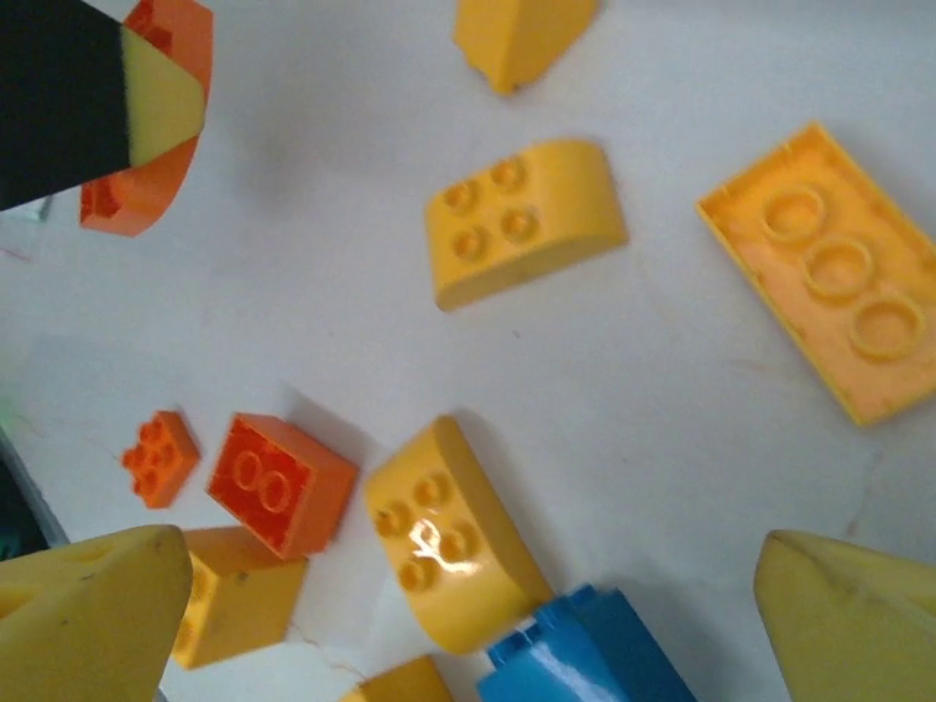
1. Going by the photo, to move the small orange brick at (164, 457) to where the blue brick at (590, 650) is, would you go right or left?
right
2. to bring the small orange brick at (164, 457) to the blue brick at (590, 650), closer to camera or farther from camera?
closer
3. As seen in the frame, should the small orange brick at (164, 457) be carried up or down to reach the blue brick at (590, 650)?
down
